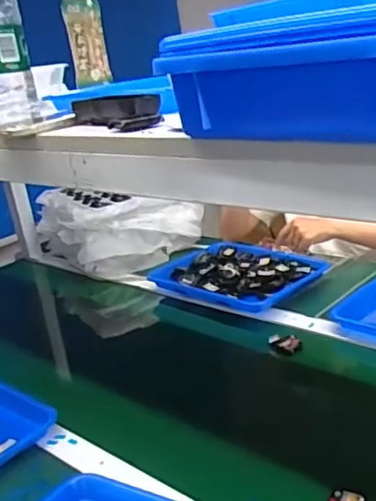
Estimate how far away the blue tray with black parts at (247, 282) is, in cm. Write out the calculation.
Opposite edges: (148, 279), (330, 264)
True size ~ 39.2 cm
Size in the image = sqrt((330 - 148)**2 + (279 - 264)**2) = 183 px
Focal length ~ 570 px
Distance from the camera = focal length * true size / size in the image = 570 * 39.2 / 183 = 122.1 cm
